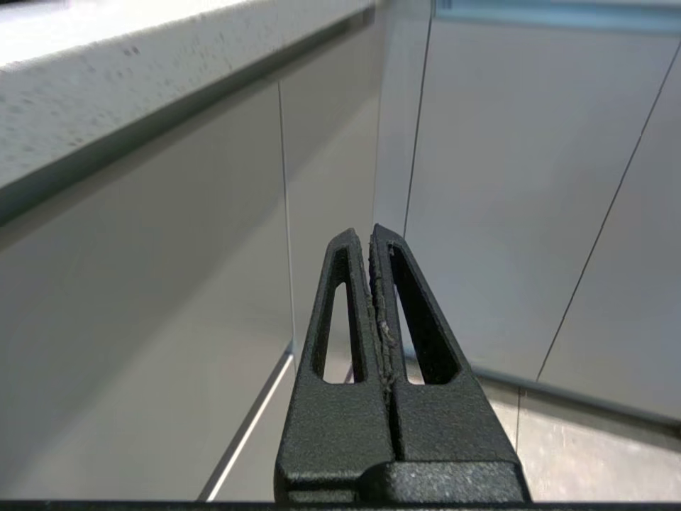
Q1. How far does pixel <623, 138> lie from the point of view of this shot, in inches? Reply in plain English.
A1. Pixel <623, 138> sits 26 inches from the camera.

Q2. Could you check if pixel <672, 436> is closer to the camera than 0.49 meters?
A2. no

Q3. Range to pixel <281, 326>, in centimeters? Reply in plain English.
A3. The depth of pixel <281, 326> is 53 centimeters.

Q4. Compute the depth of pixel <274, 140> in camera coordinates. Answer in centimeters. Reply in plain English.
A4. The depth of pixel <274, 140> is 41 centimeters.

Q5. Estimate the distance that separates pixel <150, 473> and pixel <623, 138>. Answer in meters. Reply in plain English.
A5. Taking depth into account, pixel <150, 473> and pixel <623, 138> are 0.71 meters apart.

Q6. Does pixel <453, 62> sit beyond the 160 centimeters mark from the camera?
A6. no

